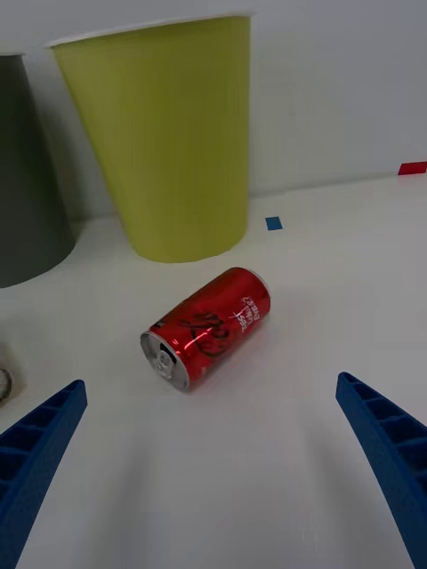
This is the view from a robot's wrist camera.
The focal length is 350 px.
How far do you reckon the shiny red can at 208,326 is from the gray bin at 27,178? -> 29.0 cm
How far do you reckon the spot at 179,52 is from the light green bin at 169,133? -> 6.6 cm
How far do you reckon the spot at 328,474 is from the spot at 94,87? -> 35.4 cm
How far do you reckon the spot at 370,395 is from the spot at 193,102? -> 28.8 cm
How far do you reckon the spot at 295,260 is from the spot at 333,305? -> 8.6 cm
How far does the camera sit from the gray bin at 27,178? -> 39.0 cm
